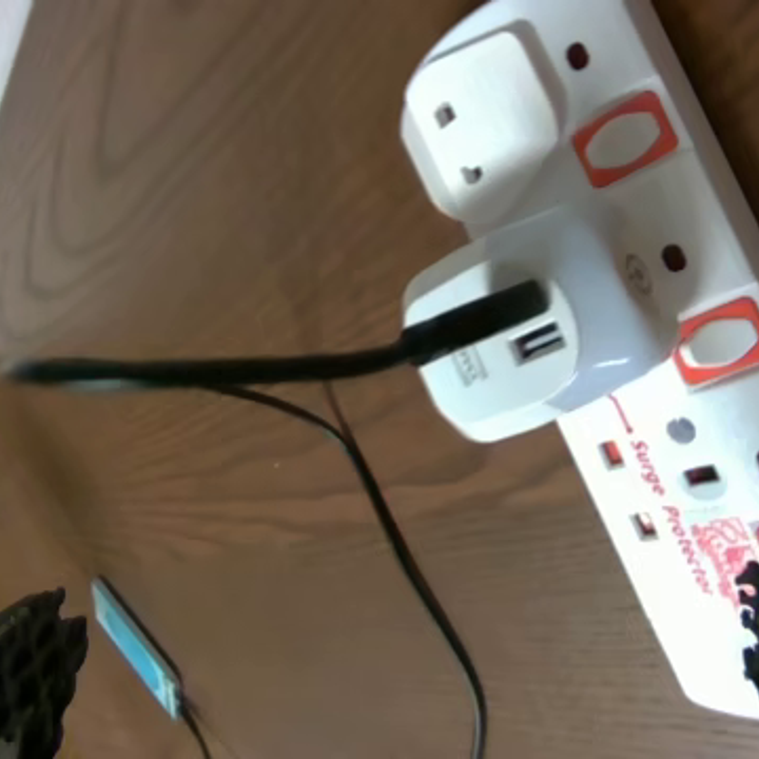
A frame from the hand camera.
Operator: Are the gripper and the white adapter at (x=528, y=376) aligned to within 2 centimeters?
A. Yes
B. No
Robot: B.
